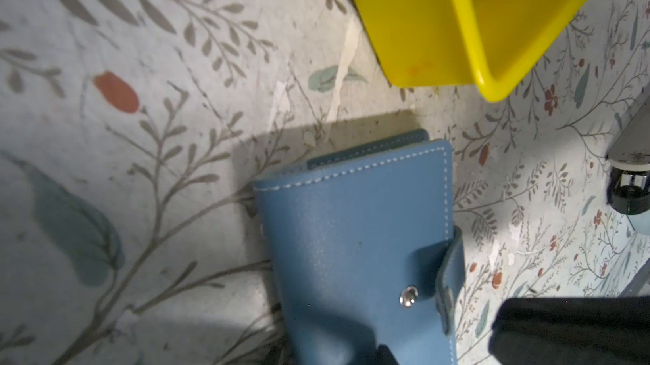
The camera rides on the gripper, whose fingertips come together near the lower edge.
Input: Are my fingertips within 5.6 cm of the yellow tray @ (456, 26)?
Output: Nope.
